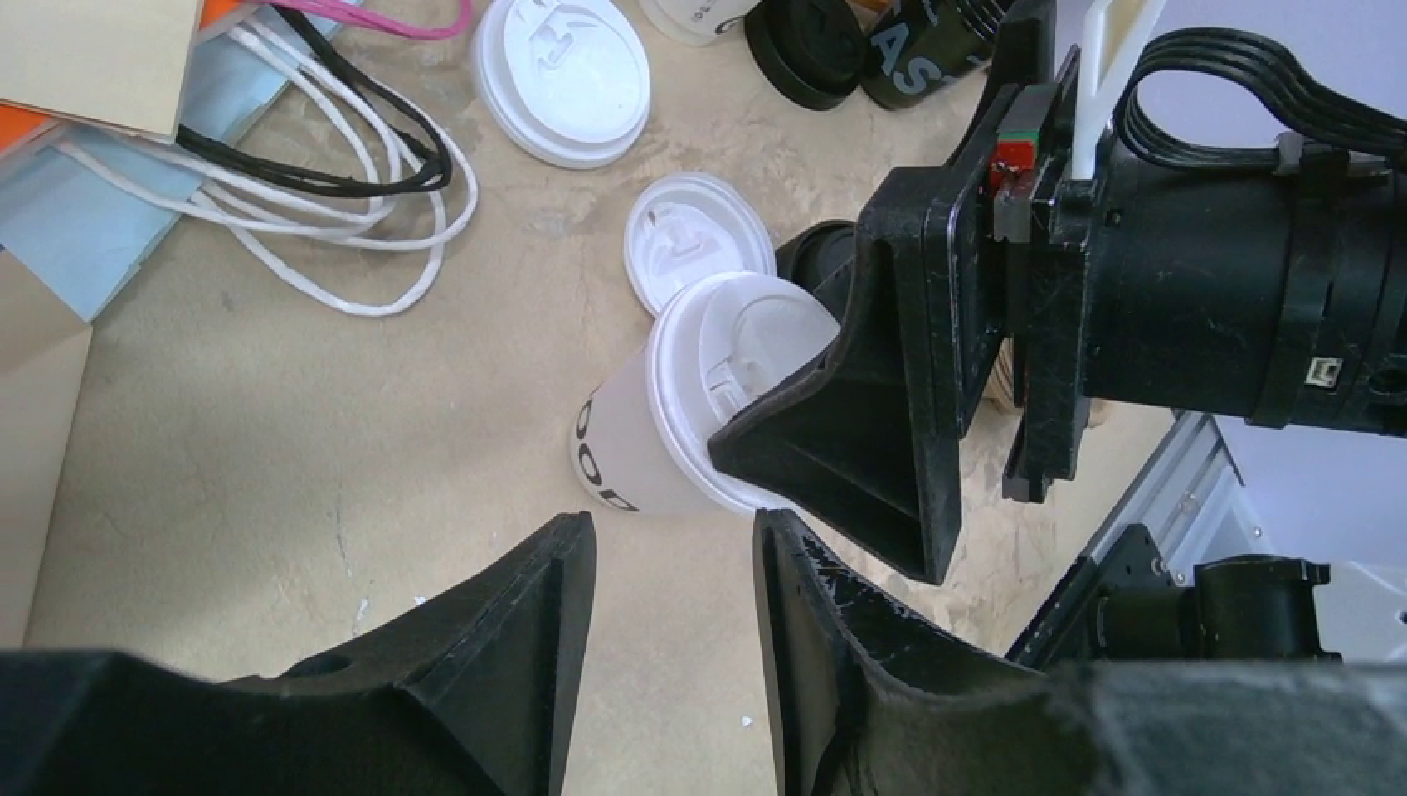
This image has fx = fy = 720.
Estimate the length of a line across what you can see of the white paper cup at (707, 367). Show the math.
Physical size ≈ 9.5 cm
Edge pixels: (669, 513), (733, 273)
Size in the image = √((733 - 669)² + (513 - 273)²) = 248 px
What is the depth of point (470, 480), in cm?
30.1
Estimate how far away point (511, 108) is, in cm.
33.1
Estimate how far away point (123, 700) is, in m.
0.034
